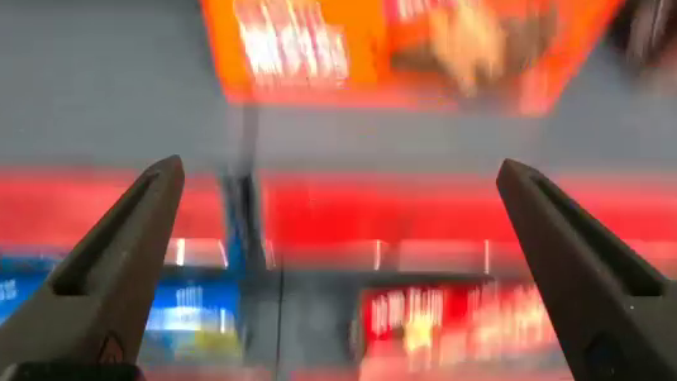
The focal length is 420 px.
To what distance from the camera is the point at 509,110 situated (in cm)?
21.7

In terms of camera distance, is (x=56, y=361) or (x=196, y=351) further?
(x=196, y=351)

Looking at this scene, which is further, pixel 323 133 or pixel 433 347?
pixel 433 347

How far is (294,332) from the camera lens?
0.545 m

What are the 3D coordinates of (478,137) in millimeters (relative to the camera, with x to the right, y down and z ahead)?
(68, -26, 204)

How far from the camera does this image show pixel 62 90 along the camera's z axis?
0.203 metres

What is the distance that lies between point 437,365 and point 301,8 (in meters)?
0.460

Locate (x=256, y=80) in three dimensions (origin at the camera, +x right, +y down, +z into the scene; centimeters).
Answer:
(-4.2, -5.6, 20.8)

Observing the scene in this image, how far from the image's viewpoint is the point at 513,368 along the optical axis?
50.7cm

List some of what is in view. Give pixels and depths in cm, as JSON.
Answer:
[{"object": "orange box", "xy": [418, 19], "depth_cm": 18.7}]

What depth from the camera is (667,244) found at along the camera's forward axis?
0.735 ft

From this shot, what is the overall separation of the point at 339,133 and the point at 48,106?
14.6cm

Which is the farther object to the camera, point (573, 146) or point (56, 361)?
point (573, 146)

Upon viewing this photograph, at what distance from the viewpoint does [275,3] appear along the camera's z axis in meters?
0.177

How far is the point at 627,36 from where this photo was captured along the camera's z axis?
0.248 meters

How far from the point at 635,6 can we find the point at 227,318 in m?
0.417

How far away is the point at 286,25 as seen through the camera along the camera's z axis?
0.610ft

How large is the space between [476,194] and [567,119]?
0.069 metres
